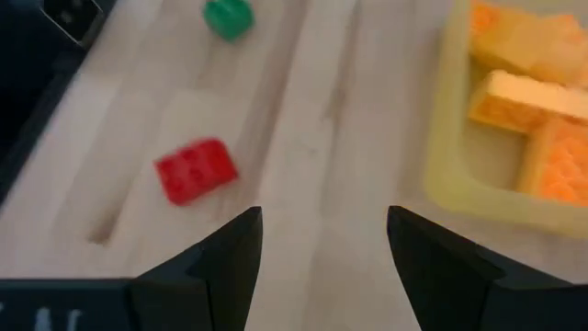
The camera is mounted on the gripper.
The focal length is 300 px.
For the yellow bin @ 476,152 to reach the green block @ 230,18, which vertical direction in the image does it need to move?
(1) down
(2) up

(2) up

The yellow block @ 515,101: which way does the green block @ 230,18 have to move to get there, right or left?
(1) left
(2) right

(2) right

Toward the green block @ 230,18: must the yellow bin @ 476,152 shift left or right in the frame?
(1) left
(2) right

(1) left

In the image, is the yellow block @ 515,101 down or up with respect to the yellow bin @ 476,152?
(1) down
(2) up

(2) up

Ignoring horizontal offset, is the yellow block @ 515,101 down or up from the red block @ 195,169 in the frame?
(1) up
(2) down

(1) up

